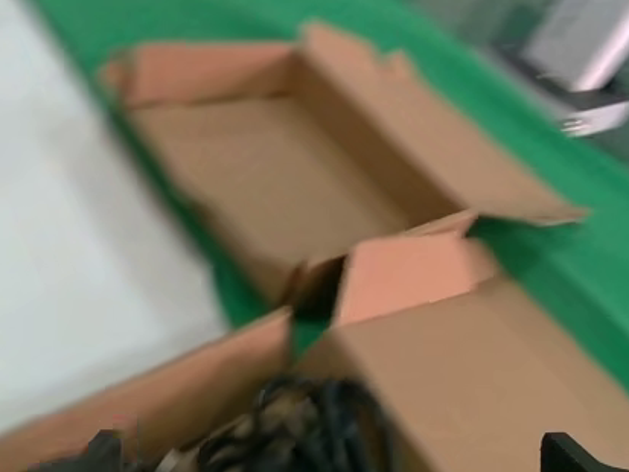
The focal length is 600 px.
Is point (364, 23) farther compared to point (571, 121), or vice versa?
point (571, 121)

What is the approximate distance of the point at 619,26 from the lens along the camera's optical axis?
2.219m

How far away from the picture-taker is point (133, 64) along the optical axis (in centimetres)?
46.0

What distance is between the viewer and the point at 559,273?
1.688ft

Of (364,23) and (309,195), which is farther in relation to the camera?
(364,23)

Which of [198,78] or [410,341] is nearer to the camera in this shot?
[410,341]

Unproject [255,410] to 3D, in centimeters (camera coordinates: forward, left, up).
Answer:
(31.2, 3.1, -9.0)

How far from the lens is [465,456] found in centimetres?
33.0

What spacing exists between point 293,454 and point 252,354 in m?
0.057

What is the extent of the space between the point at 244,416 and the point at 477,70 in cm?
64.4

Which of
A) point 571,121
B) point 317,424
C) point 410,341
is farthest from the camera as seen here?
point 571,121

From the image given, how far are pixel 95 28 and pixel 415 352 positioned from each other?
42.9 cm

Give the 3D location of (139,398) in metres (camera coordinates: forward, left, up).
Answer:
(0.268, 0.078, -0.072)

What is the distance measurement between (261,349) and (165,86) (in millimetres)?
270

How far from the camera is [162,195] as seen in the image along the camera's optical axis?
0.436 metres

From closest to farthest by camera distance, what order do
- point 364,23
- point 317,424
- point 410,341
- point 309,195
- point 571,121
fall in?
point 317,424, point 410,341, point 309,195, point 364,23, point 571,121

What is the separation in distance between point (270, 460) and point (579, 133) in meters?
2.462

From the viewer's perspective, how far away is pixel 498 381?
15.99 inches

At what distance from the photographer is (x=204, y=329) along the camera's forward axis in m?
0.369

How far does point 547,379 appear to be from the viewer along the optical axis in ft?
1.417

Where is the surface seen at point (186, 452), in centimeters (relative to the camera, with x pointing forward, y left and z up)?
(30.8, 6.6, -11.1)

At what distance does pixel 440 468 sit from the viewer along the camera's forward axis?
1.023 ft

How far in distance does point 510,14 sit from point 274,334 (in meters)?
3.947
